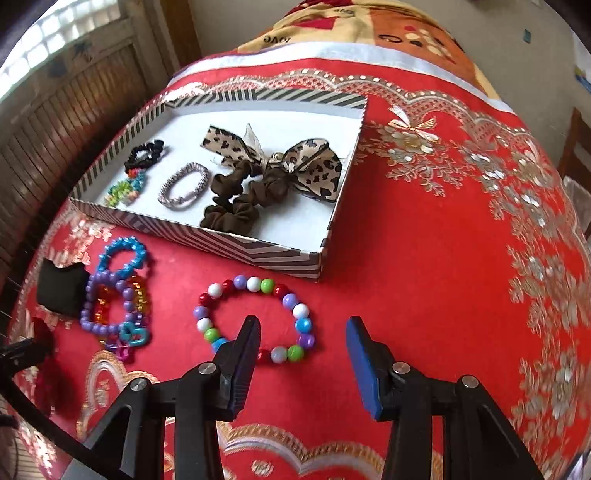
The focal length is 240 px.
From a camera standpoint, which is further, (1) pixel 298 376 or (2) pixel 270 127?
(2) pixel 270 127

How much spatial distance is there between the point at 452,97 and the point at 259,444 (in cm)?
45.5

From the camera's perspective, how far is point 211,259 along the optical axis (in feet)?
0.55

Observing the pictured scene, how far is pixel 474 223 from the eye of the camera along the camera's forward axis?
16.8 centimetres

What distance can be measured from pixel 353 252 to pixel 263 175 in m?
0.10

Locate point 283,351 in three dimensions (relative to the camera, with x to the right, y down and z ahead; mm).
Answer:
(-7, 61, 121)

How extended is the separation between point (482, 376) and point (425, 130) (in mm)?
281

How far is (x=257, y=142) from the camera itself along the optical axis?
0.21 meters

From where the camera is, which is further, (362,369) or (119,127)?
(119,127)

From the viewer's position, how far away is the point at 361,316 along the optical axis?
13.6cm

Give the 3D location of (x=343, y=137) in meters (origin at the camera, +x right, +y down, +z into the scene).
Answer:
(0.052, -0.113, 0.240)

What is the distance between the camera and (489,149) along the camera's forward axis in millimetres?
233

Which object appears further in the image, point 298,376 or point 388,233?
point 388,233

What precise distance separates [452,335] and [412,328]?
3.1cm

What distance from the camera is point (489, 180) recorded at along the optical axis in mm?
200

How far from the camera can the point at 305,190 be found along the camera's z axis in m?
0.19

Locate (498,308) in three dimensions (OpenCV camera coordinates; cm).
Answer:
(15.2, 4.7, 12.5)

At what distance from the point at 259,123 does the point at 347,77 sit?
0.15m

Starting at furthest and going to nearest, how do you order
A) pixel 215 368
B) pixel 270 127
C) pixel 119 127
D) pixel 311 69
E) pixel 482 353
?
1. pixel 119 127
2. pixel 311 69
3. pixel 270 127
4. pixel 482 353
5. pixel 215 368

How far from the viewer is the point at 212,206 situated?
0.17 m

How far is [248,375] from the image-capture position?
0.08 meters

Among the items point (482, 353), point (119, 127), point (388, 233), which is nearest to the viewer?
point (482, 353)

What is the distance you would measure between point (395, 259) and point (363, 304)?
0.04 meters
